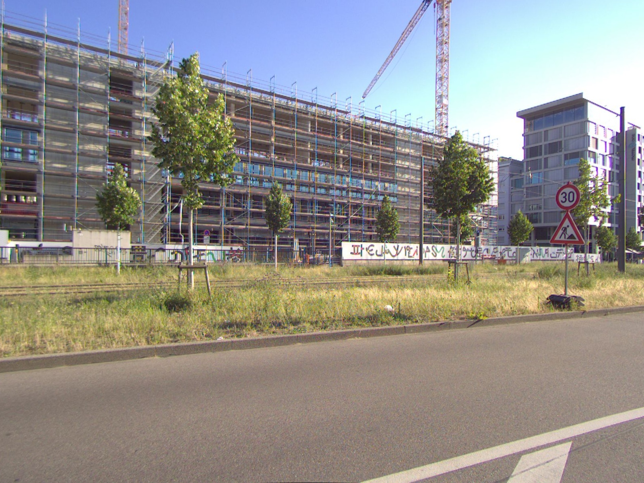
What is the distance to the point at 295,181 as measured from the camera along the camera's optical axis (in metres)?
52.0

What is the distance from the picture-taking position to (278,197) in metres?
27.5

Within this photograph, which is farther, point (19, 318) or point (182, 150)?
point (182, 150)

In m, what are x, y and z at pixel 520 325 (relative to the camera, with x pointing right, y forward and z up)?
(3.71, 7.49, -1.51)

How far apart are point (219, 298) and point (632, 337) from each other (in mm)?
7937

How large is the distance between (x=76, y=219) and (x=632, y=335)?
42.9 metres

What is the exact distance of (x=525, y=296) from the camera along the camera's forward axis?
403 inches

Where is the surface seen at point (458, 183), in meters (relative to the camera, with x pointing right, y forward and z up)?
(5.14, 15.08, 2.10)

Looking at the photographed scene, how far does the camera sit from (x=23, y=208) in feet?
117

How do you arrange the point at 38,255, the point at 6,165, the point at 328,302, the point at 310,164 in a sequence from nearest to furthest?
the point at 328,302
the point at 38,255
the point at 6,165
the point at 310,164

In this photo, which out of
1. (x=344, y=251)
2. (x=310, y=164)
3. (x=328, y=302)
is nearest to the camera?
(x=328, y=302)

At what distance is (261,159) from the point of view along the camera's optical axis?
162 feet

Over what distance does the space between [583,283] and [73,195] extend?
133 feet

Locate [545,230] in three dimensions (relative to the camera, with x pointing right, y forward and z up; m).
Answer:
(5.42, 9.73, 0.25)

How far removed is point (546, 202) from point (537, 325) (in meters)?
3.45

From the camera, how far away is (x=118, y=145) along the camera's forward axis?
42593mm

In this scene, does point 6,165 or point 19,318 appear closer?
point 19,318

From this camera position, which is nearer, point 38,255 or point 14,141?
point 38,255

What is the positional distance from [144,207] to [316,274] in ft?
86.5

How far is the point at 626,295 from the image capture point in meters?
11.1

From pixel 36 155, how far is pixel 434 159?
37.7 m

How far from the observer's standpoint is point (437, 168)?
50.5 ft

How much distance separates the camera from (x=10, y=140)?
3398cm
